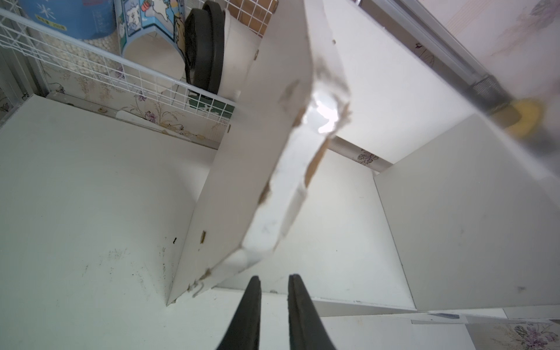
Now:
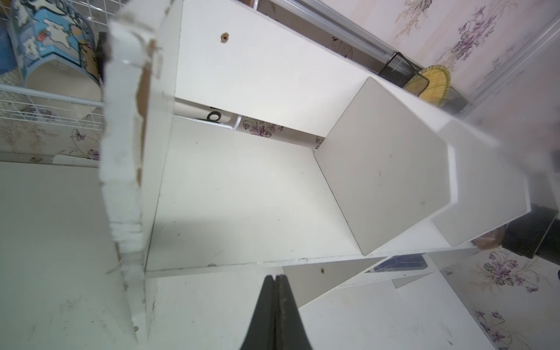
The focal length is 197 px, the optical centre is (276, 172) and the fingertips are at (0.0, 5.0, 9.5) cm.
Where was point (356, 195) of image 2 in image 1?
[421, 243]
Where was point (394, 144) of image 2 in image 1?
[490, 203]
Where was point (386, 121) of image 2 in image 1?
[486, 172]
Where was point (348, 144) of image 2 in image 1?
[422, 181]
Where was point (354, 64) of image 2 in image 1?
[462, 97]
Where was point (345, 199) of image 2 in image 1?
[405, 242]
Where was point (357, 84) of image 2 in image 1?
[456, 118]
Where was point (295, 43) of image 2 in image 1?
[407, 64]
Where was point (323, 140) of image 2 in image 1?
[389, 166]
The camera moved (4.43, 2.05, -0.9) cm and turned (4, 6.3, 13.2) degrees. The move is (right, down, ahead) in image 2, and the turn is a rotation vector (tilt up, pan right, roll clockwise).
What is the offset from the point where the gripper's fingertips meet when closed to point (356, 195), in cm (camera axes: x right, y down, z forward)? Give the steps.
Match in image 1: (421, 243)
Lens distortion: small
Without the rotation = (421, 243) rotated by (-4, -6.3, -13.2) degrees = (406, 222)
Shift in x = 406 - 356 = 50 px
Pixels from centre = 406 - 276 = 130 px
Depth = (focal length × move right - pixels from centre × move ahead) / shift = (197 × 4.43 - 130 × (-0.9)) / 50 = (872.71 - (-117)) / 50 = 989.71 / 50 = 19.8 cm
Right of the camera ≈ 8.1 cm
Down from the camera ≈ 2.1 cm
From the fingertips = (right, down, depth) - fingertips = (8.1, 2.1, 19.8) - (0.0, 5.0, 9.5) = (8.1, -2.9, 10.3) cm
Would closing now pinch that exact spot? no
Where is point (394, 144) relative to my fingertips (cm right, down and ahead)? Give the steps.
Match in image 1: (490, 203)
Lens distortion: small
Without the rotation = (490, 203) rotated by (-4, -6.3, -13.2) degrees = (451, 170)
Shift in x = 451 - 394 = 57 px
Pixels from centre = 451 - 276 = 175 px
Depth = (focal length × move right - pixels from centre × move ahead) / shift = (197 × 4.43 - 175 × (-0.9)) / 57 = (872.71 - (-157.5)) / 57 = 1030.21 / 57 = 18.1 cm
Right of the camera ≈ 10.9 cm
Down from the camera ≈ -2.4 cm
From the fingertips = (right, down, depth) - fingertips = (10.9, -2.4, 18.1) - (0.0, 5.0, 9.5) = (10.9, -7.4, 8.6) cm
Would closing now pinch that exact spot? no
